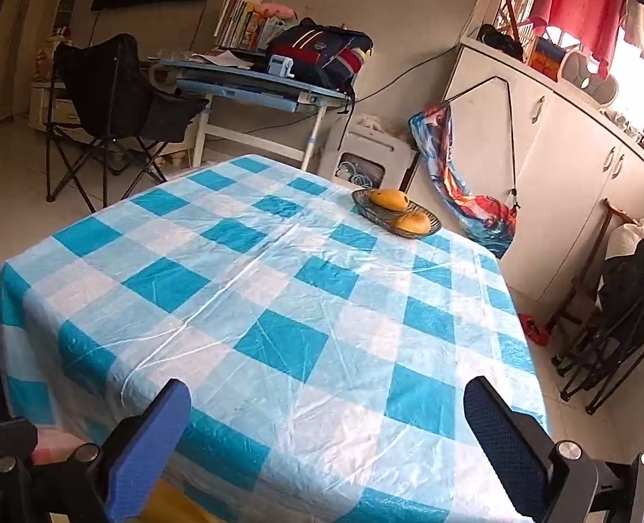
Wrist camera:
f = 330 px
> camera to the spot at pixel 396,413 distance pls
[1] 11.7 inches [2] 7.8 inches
[2]
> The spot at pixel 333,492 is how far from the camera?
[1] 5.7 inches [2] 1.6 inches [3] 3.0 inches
[1]
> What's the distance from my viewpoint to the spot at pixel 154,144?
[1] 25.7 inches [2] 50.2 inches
[2]
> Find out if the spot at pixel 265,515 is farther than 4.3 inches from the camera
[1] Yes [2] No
[1]
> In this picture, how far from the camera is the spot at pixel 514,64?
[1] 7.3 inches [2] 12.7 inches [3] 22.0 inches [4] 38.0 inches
[4]
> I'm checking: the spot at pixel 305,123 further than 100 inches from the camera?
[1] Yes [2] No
[2]
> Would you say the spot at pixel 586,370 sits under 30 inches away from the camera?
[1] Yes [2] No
[2]
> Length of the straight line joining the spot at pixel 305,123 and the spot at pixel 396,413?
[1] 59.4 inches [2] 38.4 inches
[1]
